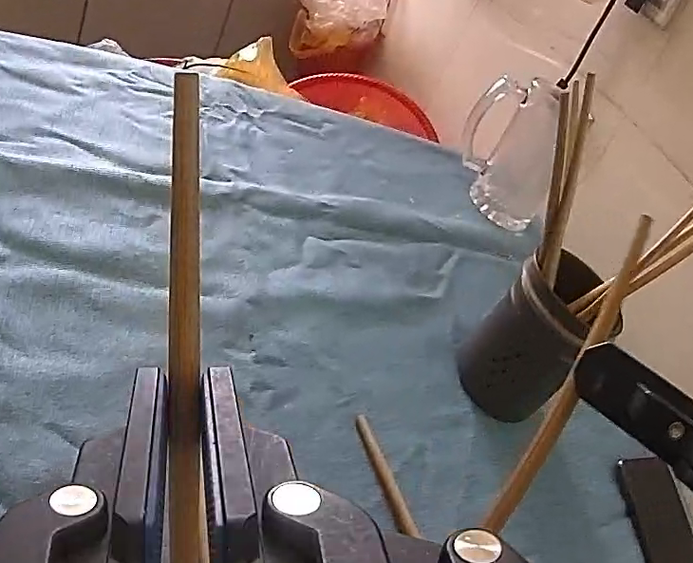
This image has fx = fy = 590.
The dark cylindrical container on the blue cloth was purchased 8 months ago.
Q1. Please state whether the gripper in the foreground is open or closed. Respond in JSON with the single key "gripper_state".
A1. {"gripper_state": "closed"}

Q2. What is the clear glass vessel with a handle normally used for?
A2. Holding beverages

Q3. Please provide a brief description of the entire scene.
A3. A dark gripper is positioned over a surface covered with a wrinkled blue cloth, with a slender wooden stick between its jaws. To the right are a dark cylindrical container holding several sticks and a clear glass vessel with a handle, while further sticks are visible nearby. Beyond the edge of the cloth, a red round container and a tiled floor can be seen.

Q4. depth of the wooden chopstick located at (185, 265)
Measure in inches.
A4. 4.4

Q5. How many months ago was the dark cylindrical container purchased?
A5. The dark cylindrical container was purchased 8 months ago.

